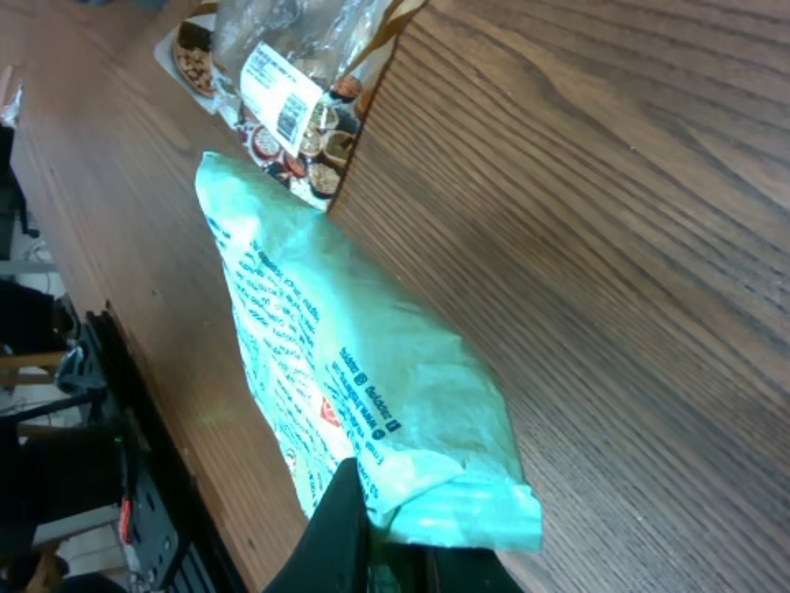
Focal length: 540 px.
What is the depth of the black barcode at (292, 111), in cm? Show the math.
True size ≈ 2.2 cm
Opposite edges: (283, 137), (298, 97)
Size in pixels = sqrt((298 - 283)^2 + (137 - 97)^2) = 43 px
Depth = focal length * true size / size in pixels = 540 * 2.2 / 43 = 27.6 cm
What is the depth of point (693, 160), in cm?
17.4
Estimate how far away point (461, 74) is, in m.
0.235
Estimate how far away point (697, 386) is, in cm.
17.4
